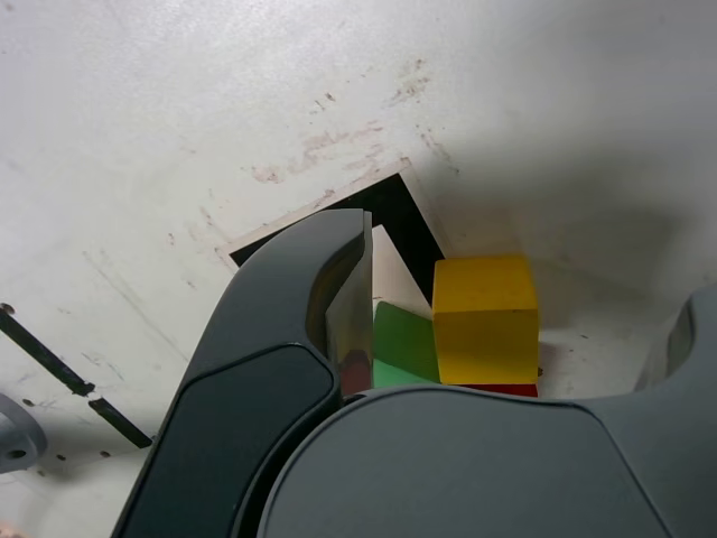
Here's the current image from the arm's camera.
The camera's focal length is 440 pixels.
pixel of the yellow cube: 484,316
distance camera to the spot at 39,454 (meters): 0.359
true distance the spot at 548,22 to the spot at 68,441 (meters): 0.430
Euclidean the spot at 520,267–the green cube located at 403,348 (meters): 0.063
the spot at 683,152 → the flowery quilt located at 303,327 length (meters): No flowery quilt visible.
